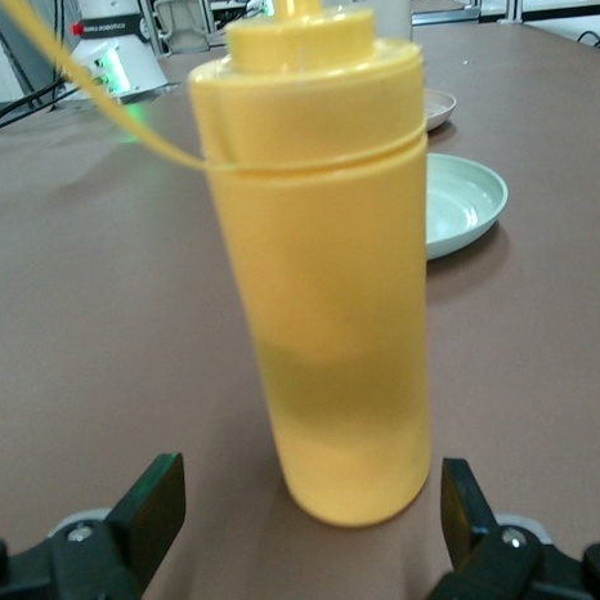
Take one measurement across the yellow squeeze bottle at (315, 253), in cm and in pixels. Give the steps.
Physical size ≈ 5.4 cm
Opposite edges: (230, 257), (423, 249)
Size in the image = √((423 − 230)² + (257 − 249)²) = 193 px
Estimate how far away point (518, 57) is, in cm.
102.5
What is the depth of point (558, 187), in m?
0.45
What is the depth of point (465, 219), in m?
0.39
